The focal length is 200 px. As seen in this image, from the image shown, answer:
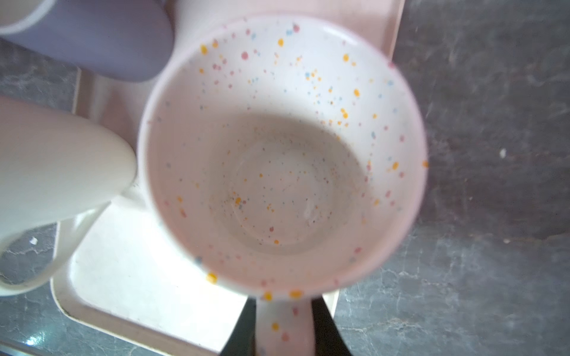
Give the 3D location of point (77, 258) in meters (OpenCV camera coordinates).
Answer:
(-0.212, 0.082, 0.207)

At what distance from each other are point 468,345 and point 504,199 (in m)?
0.116

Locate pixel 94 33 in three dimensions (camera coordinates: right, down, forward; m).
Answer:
(-0.115, -0.081, 0.123)

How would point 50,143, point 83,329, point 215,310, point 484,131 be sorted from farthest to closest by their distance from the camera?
1. point 83,329
2. point 215,310
3. point 484,131
4. point 50,143

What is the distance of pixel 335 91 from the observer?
8.4 cm

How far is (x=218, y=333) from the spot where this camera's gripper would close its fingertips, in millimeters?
143

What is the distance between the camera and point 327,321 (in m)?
0.065

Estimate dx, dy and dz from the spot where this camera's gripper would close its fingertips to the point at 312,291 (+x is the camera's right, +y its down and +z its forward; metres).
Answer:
(0.008, -0.022, -0.042)

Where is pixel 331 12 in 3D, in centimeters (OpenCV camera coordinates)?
(4.2, -12.6, 16.6)

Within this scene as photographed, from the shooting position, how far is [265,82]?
8.9 cm

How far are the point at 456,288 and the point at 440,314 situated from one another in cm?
2.4

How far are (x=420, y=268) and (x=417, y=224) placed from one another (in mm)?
36

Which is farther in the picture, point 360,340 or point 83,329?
point 83,329

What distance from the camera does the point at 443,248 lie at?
0.545 ft

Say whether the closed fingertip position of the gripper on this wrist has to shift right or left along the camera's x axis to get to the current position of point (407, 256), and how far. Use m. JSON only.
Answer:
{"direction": "right", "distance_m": 0.107}

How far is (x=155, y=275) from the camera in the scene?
0.196m

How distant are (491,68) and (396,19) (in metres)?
0.083

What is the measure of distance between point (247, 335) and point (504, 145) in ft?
0.725

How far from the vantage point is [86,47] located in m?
0.126

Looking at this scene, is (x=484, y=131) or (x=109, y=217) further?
(x=109, y=217)

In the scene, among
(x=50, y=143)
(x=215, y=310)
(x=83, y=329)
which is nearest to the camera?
(x=50, y=143)

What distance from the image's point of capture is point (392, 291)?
172 millimetres

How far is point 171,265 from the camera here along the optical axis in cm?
19.3

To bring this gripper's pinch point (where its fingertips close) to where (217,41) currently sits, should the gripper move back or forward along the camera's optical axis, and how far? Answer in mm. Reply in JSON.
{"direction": "back", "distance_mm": 27}

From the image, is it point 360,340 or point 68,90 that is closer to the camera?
point 360,340

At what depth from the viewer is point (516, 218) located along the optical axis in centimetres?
15.9

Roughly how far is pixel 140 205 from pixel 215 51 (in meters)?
0.183
